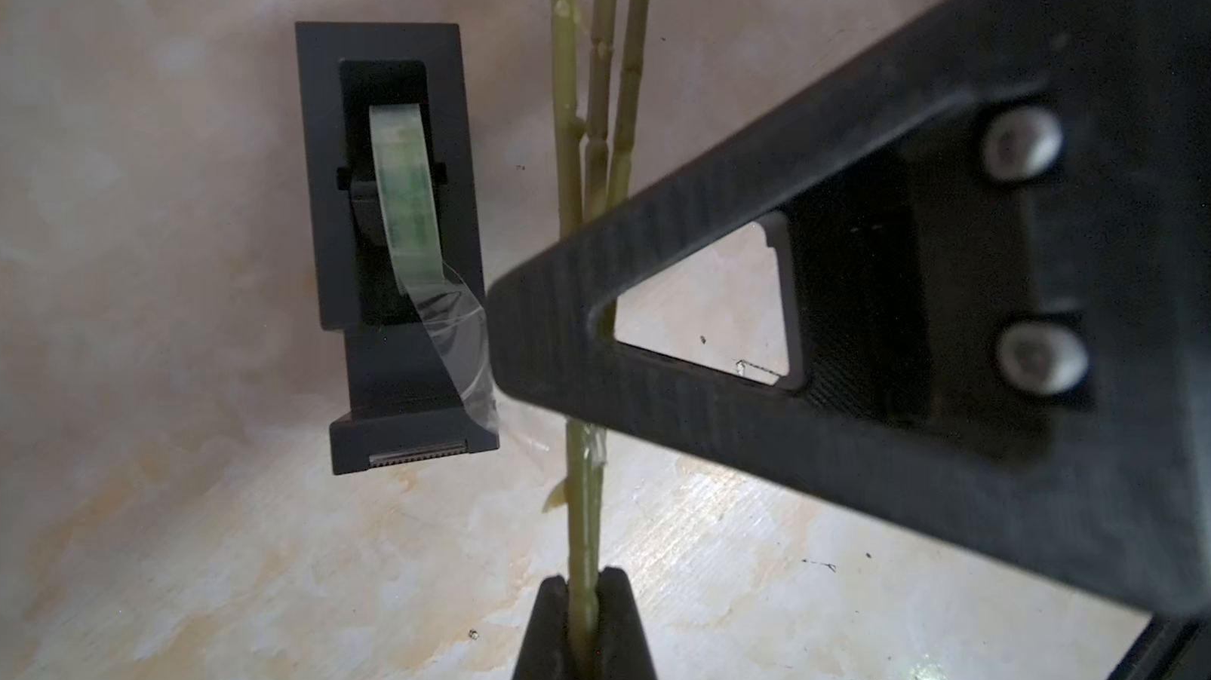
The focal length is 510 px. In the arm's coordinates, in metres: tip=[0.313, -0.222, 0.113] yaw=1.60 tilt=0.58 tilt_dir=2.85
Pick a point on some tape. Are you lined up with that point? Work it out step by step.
Tape: pixel (398, 216)
Going straight down, the gripper lands at: (519, 485)
Gap right in the image ≈ -0.038 m
Gap up in the image ≈ 0.077 m
Image right, in the arm's axes = (cos(yaw), sin(yaw)) = (cos(1.60), sin(1.60)) = (-0.029, 1.000)
Image up, in the arm's axes = (-sin(yaw), cos(yaw)) = (-1.000, -0.029)
Move = gap right × image right + gap up × image up = -0.038 × (-0.029, 1.000) + 0.077 × (-1.000, -0.029) = (-0.076, -0.040) m
New position = tip + move = (0.313, -0.222) + (-0.076, -0.040) = (0.237, -0.262) m
Length of the move = √((-0.076)² + (-0.040)²) = 0.086 m
Lined up (within 0.02 m)? 0.086 ≥ 0.02, so no
